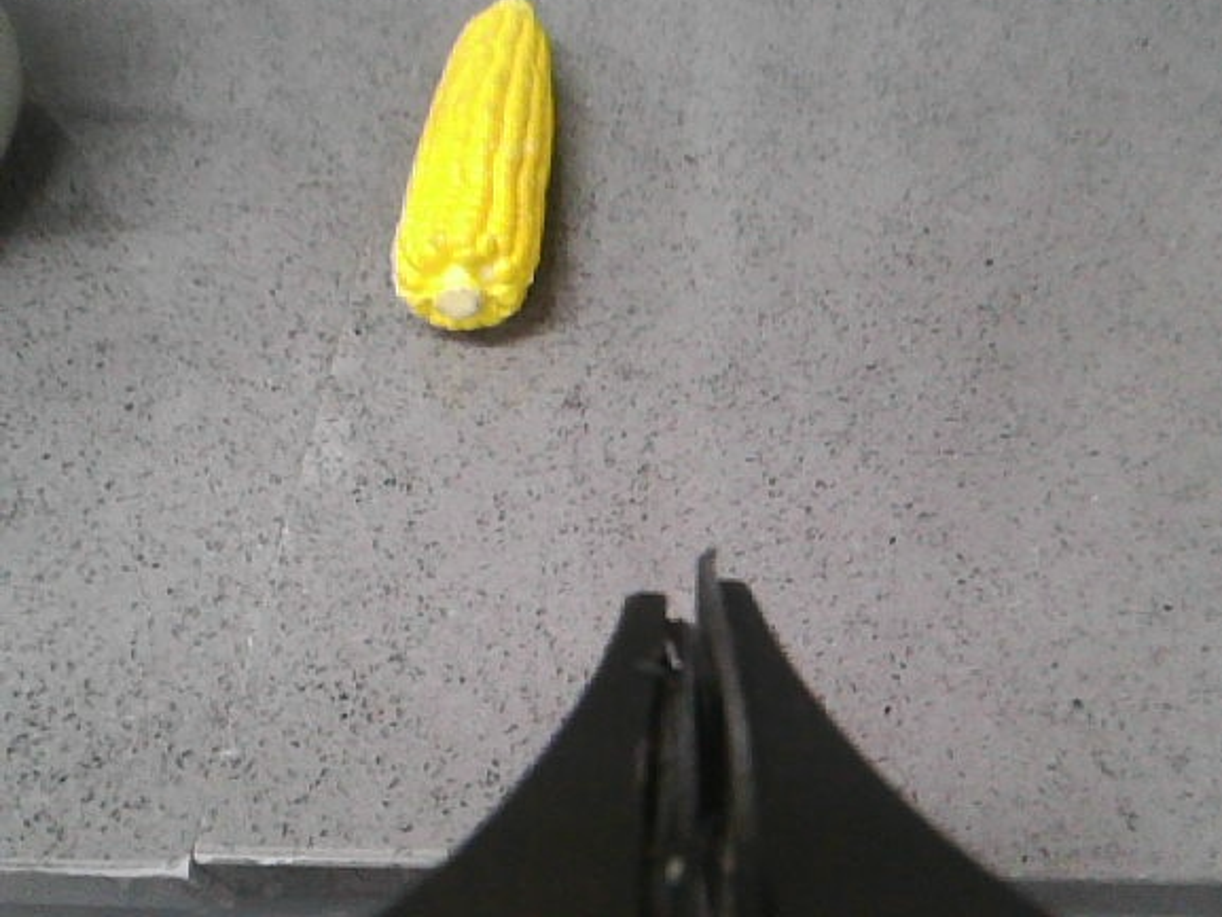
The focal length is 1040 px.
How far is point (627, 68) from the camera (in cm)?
46.9
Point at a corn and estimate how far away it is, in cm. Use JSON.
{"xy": [477, 166], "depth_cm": 35.2}
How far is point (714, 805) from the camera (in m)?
0.09
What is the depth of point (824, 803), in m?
0.07
